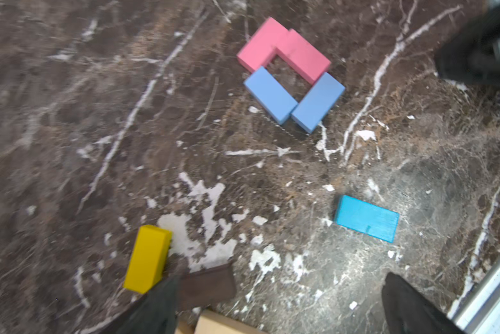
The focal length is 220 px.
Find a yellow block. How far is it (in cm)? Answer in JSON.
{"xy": [147, 262], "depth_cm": 22.8}
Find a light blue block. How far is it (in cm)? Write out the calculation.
Location: (277, 102)
Endpoints: (252, 74), (289, 114)
Size in the image = √((289 − 252)² + (114 − 74)²) = 54 px
True size ≈ 6.1 cm
Depth = focal length × true size ÷ size in the image = 220 × 6.1 ÷ 54 = 24.9 cm
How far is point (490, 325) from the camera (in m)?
0.22
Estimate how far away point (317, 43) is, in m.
0.27
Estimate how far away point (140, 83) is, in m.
0.27
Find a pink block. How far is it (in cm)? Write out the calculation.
Location: (258, 52)
Endpoints: (245, 67), (280, 24)
Size in the image = √((280 − 245)² + (67 − 24)²) = 55 px
True size ≈ 6.4 cm
Depth = focal length × true size ÷ size in the image = 220 × 6.4 ÷ 55 = 25.6 cm
